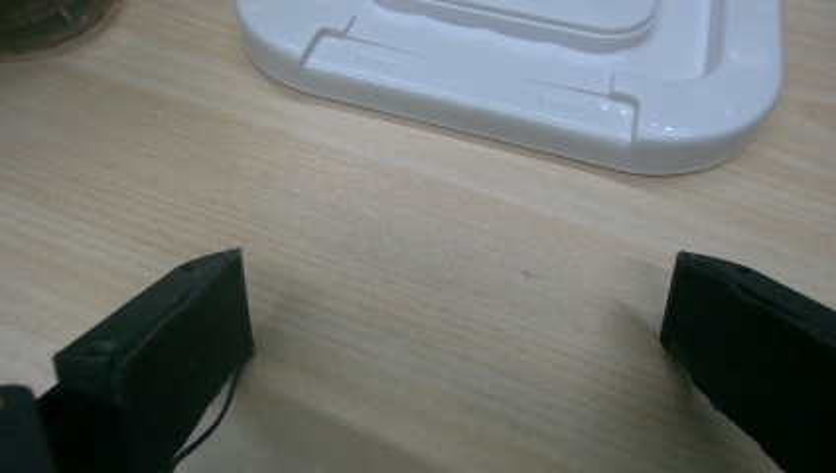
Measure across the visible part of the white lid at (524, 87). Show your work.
Actual size: about 13.8 cm
Edge pixels: (290, 87), (779, 87)
Apparent size = 779 - 290 = 489 px
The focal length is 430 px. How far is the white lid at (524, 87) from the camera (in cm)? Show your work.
Depth = focal length * actual size / apparent size = 430 * 13.8 / 489 = 12.1 cm
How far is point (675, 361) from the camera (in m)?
0.094
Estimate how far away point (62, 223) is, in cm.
11.0
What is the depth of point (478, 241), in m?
0.108
